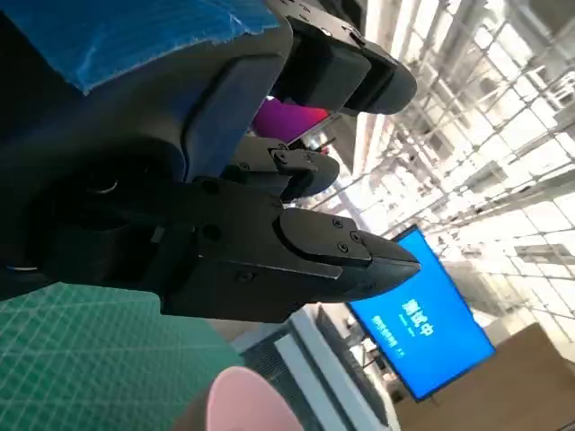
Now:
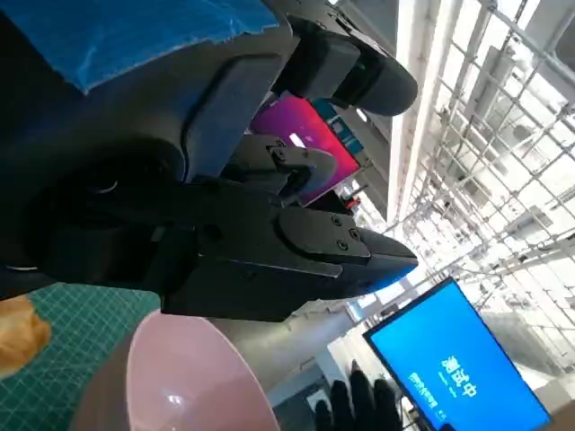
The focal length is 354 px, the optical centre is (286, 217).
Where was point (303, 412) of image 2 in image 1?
[271, 356]
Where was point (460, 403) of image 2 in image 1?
[417, 341]
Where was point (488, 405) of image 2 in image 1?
[442, 342]
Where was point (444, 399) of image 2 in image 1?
[403, 338]
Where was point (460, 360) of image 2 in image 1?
[420, 303]
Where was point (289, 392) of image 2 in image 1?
[257, 338]
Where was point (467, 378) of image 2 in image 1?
[425, 319]
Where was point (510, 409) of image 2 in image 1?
[461, 344]
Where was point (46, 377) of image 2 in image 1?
out of view
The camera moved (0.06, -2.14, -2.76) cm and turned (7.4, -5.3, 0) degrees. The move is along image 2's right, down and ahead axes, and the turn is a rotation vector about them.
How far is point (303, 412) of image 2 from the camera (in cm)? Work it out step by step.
Match in image 1: (271, 356)
Lens distortion: small
With the camera's turn undone = (271, 356) rotated by (-7.4, 5.3, 0) degrees = (304, 412)
Disparity in x = 304 - 303 = 1 px, too small to triangulate
Estimated depth ≈ 108.6 cm
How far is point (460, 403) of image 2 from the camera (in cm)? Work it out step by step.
Match in image 1: (417, 341)
Lens distortion: small
With the camera's turn undone = (417, 341) rotated by (-7.4, 5.3, 0) degrees = (465, 402)
Disparity in x = 465 - 460 = 5 px, too small to triangulate
Estimated depth ≈ 112.7 cm
